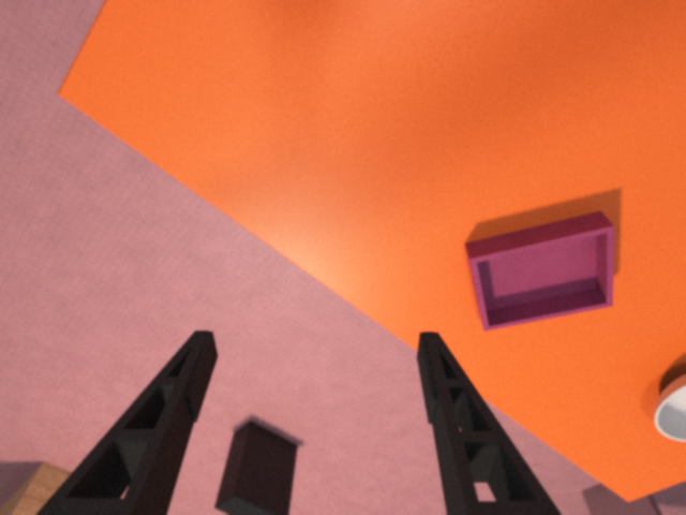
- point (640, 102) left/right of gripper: right
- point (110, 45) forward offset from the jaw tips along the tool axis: 9.1 in
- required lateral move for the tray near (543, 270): right
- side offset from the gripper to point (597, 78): right: 7.4 in
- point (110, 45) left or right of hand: left
